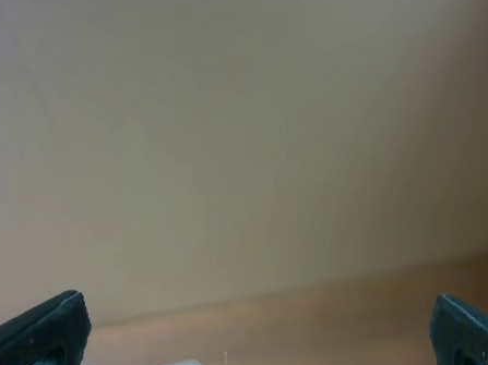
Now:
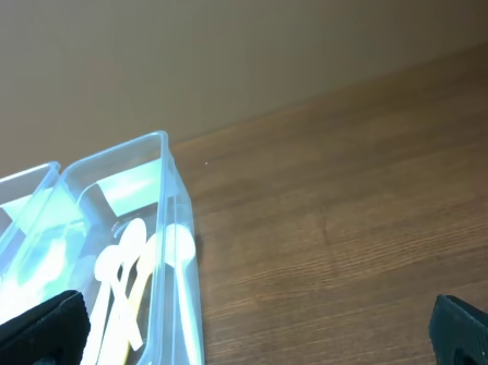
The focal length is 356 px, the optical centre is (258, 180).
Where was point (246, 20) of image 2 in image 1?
[274, 228]
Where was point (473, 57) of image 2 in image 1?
[469, 274]
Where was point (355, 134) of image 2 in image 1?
[363, 363]
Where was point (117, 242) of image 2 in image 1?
out of view
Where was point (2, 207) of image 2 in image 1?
out of view
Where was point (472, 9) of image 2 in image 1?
[471, 230]
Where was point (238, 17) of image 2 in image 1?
[267, 226]
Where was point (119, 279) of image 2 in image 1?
out of view
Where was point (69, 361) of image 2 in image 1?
on the gripper
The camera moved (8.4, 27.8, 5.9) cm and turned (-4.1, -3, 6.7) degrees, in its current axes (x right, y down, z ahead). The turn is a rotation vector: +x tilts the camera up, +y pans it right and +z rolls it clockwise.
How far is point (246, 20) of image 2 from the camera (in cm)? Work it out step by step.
Match in image 1: (274, 228)
Lens distortion: small
With the camera's turn undone = (274, 228) rotated by (4.1, 3, -6.7) degrees = (297, 199)
Shift in y = 199 - 20 = 179 px
Pixels from centre = 199 - 180 = 19 px
Depth = (focal length * move down - pixels from centre * move ahead) / shift = (356 * 27.8 - 19 * 5.9) / 179 = (9896.8 - 112.1) / 179 = 9784.7 / 179 = 54.7 cm
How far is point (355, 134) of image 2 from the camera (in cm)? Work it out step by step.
Match in image 1: (363, 363)
Lens distortion: small
With the camera's turn undone = (363, 363) rotated by (4.1, 3, -6.7) degrees = (399, 321)
Shift in y = 321 - 134 = 187 px
Pixels from centre = 321 - 180 = 141 px
Depth = (focal length * move down - pixels from centre * move ahead) / shift = (356 * 27.8 - 141 * 5.9) / 187 = (9896.8 - 831.9) / 187 = 9064.9 / 187 = 48.5 cm
